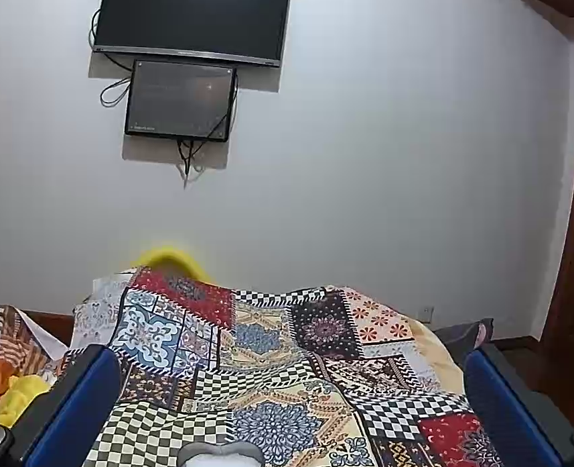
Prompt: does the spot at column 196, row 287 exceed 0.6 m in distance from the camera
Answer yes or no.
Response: Yes

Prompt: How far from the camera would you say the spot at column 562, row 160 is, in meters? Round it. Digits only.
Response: 2.0

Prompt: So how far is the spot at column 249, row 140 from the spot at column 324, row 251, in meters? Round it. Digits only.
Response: 0.6

